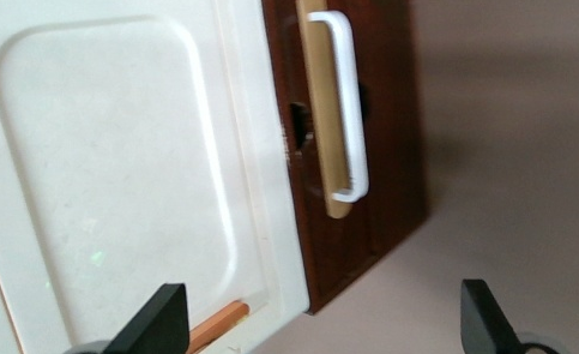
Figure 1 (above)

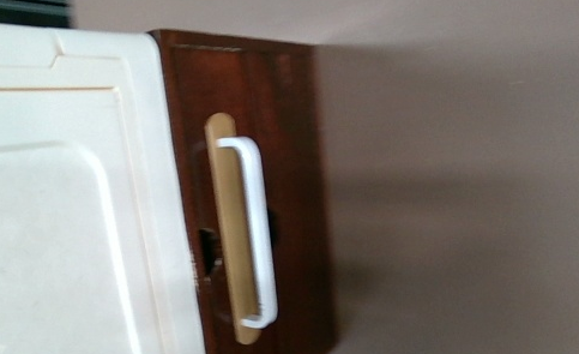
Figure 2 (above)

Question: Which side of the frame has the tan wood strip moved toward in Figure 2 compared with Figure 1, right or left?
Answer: left

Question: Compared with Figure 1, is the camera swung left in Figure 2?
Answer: no

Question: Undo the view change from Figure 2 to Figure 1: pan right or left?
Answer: right

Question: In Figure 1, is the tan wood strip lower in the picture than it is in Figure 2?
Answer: no

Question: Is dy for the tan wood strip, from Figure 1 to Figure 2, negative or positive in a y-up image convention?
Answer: negative

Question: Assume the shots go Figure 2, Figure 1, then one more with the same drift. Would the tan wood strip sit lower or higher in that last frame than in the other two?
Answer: higher

